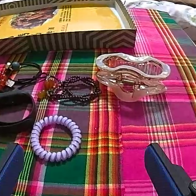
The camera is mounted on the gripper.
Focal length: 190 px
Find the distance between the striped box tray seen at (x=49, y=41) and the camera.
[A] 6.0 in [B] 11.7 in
[B]

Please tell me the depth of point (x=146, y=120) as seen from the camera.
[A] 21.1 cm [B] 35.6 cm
[A]

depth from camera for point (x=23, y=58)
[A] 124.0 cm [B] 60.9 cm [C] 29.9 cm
[C]

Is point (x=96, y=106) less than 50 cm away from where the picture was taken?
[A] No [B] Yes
[B]

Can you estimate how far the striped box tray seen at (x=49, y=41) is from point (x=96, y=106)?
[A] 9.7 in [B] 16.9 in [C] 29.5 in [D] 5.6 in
[D]

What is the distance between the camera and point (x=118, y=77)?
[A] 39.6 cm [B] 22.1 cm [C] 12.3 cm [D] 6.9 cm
[B]

